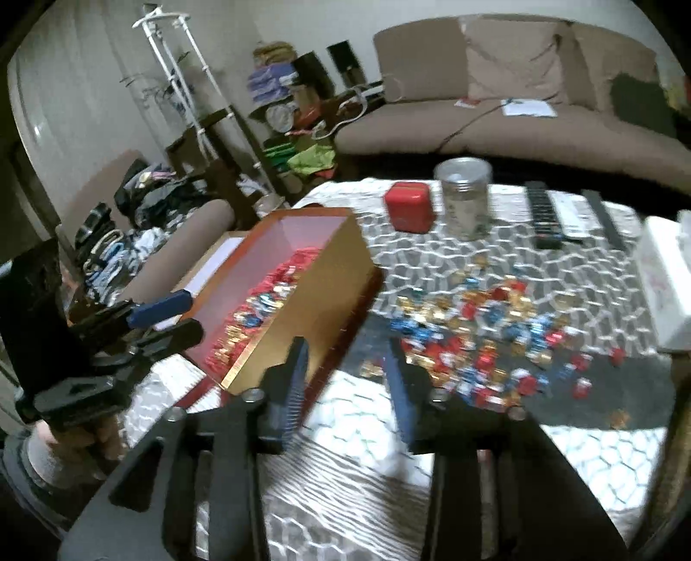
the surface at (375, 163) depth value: 1151 millimetres
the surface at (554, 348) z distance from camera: 228 millimetres
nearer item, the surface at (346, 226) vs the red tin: the surface at (346, 226)
